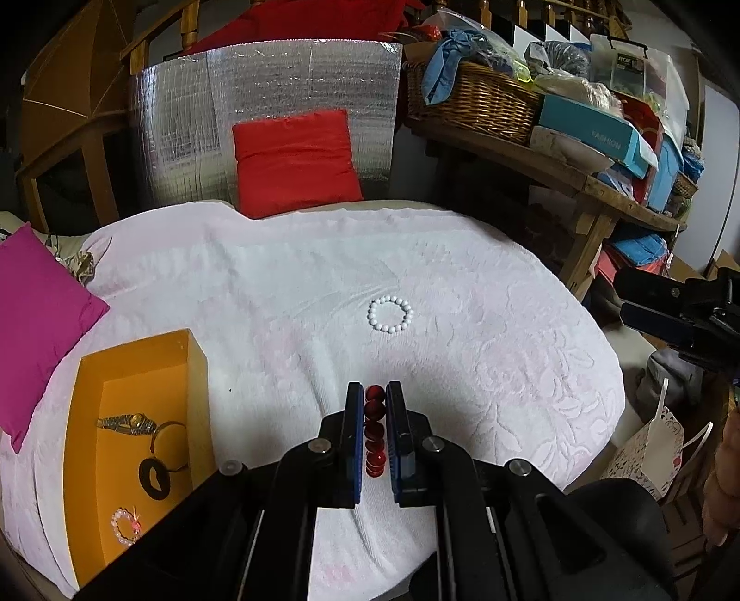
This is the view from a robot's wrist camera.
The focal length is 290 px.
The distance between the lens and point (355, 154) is 978 millimetres.
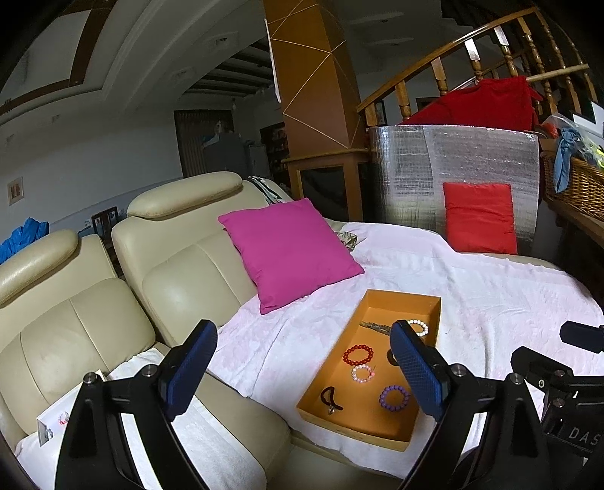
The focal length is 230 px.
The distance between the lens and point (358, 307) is 541 millimetres.
